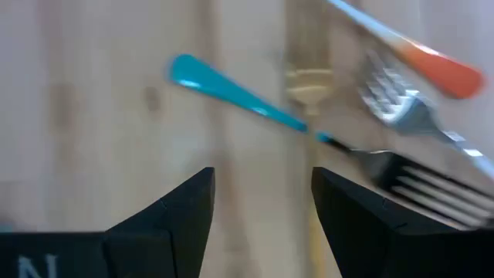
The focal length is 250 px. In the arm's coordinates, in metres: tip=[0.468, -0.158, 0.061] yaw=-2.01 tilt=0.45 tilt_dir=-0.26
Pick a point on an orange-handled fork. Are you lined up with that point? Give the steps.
Orange-handled fork: pixel (453, 76)
Going straight down, the gripper lands at: (269, 174)
Offset right in the image ≈ 0.115 m
Offset up in the image ≈ 0.062 m
Image right, in the arm's axes = (cos(yaw), sin(yaw)) = (cos(-2.01), sin(-2.01)) = (-0.425, -0.905)
Image up, in the arm's axes = (-sin(yaw), cos(yaw)) = (0.905, -0.425)
Move = offset right × image right + offset up × image up = 0.115 × (-0.425, -0.905) + 0.062 × (0.905, -0.425) = (0.007, -0.130) m
Goal = tip + move = (0.468, -0.158) + (0.007, -0.130) = (0.475, -0.288) m
Distance to move = √(0.007² + (-0.130)²) = 0.130 m
Lined up (within 0.02 m)? 0.130 ≥ 0.02, so no
